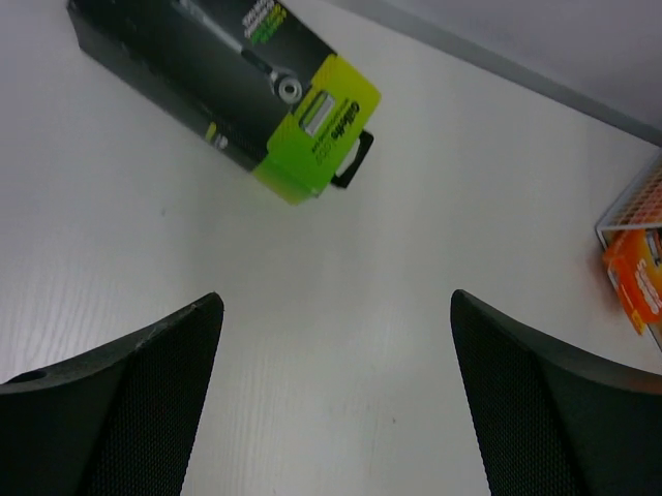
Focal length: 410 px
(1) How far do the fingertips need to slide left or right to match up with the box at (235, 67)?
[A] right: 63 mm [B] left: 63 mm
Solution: [B] left: 63 mm
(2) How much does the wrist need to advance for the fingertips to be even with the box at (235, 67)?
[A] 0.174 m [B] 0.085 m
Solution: [A] 0.174 m
